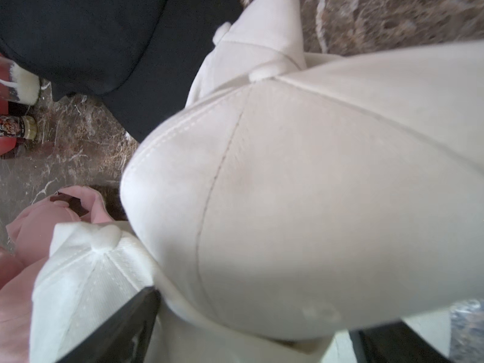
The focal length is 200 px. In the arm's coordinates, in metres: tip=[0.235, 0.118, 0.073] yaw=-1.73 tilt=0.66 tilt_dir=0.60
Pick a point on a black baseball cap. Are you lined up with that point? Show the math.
Black baseball cap: pixel (122, 50)
Going straight down, the gripper lands at: (295, 253)
Error right in the image: about -0.139 m
Error up in the image: about 0.153 m
Image right, in the arm's axes = (cos(yaw), sin(yaw)) = (cos(-1.73), sin(-1.73)) = (-0.159, -0.987)
Image up, in the arm's axes = (-sin(yaw), cos(yaw)) = (0.987, -0.159)
Move = error right * image right + error up * image up = -0.139 * (-0.159, -0.987) + 0.153 * (0.987, -0.159) = (0.173, 0.113) m
Goal = tip + move = (0.235, 0.118) + (0.173, 0.113) = (0.408, 0.231) m
Distance to move = sqrt(0.173^2 + 0.113^2) = 0.207 m
Lined up (within 0.02 m)? 0.207 >= 0.02, so no
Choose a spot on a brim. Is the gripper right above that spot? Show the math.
Brim: pixel (150, 97)
Going straight down, the gripper lands at: (295, 253)
Error right in the image: about -0.133 m
Error up in the image: about 0.122 m
Image right, in the arm's axes = (cos(yaw), sin(yaw)) = (cos(-1.73), sin(-1.73)) = (-0.159, -0.987)
Image up, in the arm's axes = (-sin(yaw), cos(yaw)) = (0.987, -0.159)
Move = error right * image right + error up * image up = -0.133 * (-0.159, -0.987) + 0.122 * (0.987, -0.159) = (0.142, 0.112) m
Goal = tip + move = (0.235, 0.118) + (0.142, 0.112) = (0.377, 0.230) m
Distance to move = sqrt(0.142^2 + 0.112^2) = 0.181 m
Lined up (within 0.02 m)? 0.181 >= 0.02, so no
